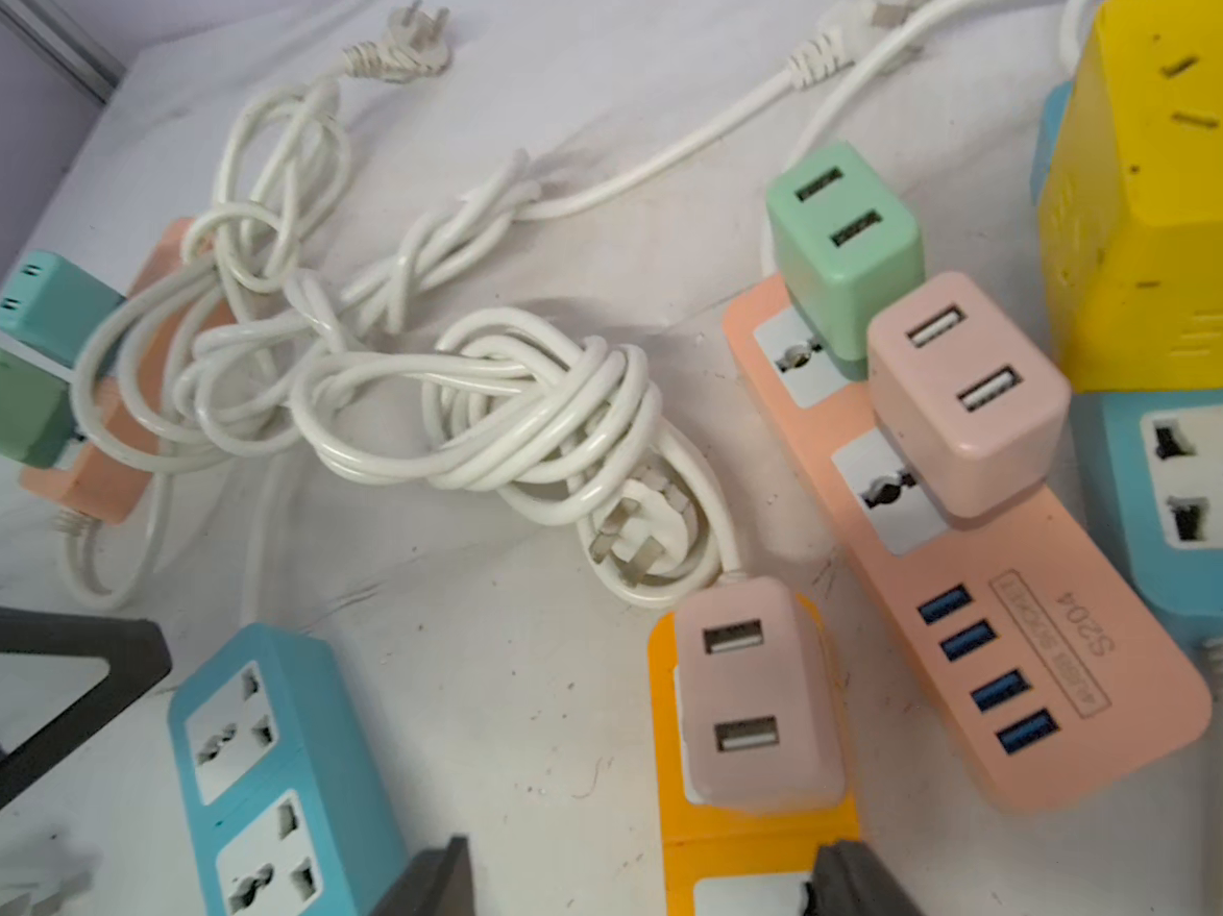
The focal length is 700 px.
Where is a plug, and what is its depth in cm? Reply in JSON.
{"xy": [969, 391], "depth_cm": 14.7}
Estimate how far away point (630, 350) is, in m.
0.244
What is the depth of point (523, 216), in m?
0.318
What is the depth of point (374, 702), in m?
0.261
